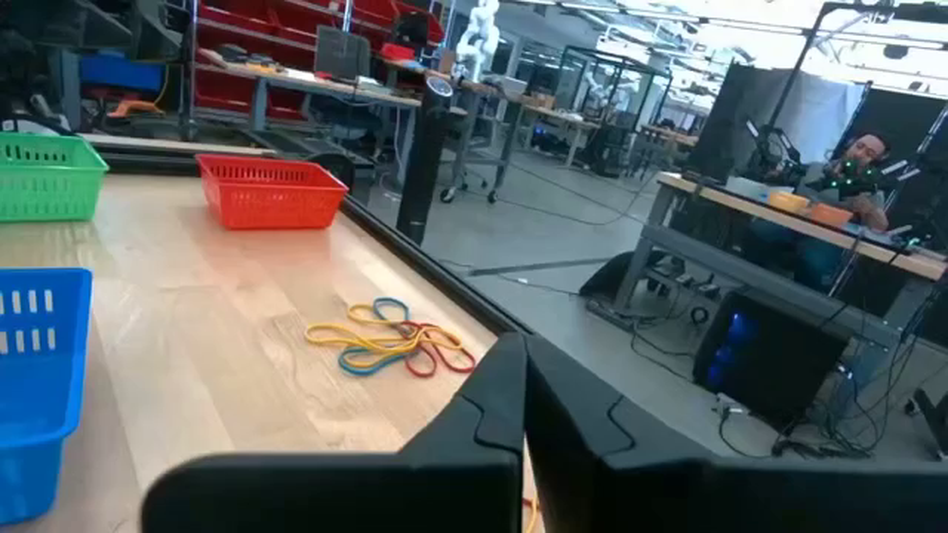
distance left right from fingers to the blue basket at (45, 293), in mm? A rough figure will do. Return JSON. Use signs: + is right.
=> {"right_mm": -265}
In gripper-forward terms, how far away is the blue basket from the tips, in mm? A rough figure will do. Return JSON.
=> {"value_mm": 160}
